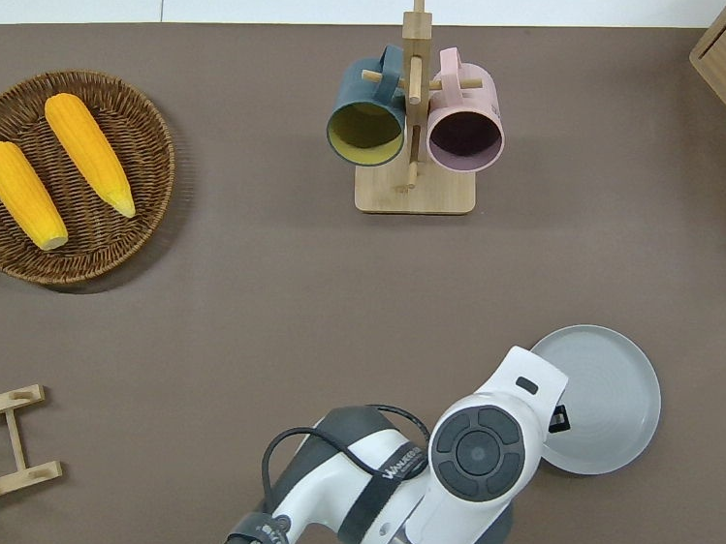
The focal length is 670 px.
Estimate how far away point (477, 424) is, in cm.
49.4
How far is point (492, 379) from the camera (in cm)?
64.1
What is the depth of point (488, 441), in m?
0.49
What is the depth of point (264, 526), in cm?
48.1
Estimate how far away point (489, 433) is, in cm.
49.2
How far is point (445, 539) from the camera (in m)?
0.50
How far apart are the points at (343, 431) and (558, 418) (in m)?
0.27
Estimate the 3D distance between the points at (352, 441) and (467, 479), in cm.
11.0
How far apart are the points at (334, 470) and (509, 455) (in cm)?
14.2
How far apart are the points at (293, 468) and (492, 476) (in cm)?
15.8
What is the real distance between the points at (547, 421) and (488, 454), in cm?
14.9
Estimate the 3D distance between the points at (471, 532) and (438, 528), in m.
0.03
